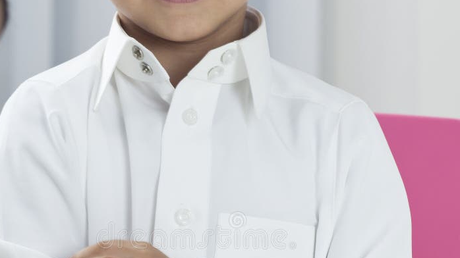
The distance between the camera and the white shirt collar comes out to 109.0 centimeters.
